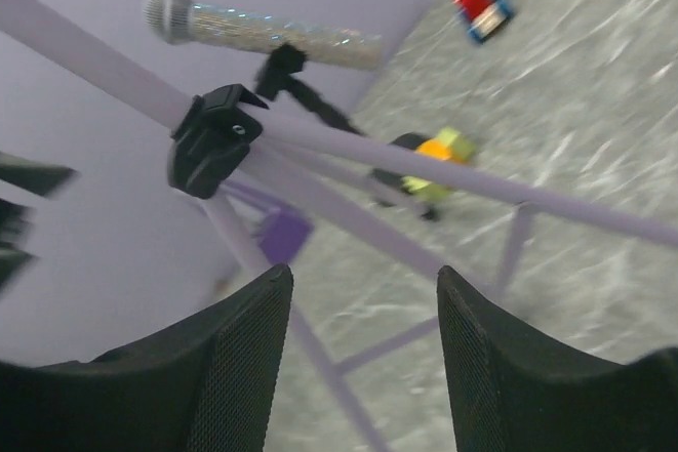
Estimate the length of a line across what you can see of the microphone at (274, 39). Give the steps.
Actual size ≈ 23.3 cm
Opposite edges: (142, 10), (380, 63)
Size in the image = sqrt((380 - 142)^2 + (63 - 10)^2) = 244 px
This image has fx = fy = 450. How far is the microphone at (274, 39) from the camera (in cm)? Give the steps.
Distance = focal length * actual size / size in the image = 450 * 23.3 / 244 = 43.0 cm
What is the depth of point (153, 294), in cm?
85.8
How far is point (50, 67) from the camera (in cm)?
65.6
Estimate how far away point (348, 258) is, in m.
0.605
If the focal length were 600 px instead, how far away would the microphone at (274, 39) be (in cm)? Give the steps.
Distance = focal length * actual size / size in the image = 600 * 23.3 / 244 = 57.3 cm
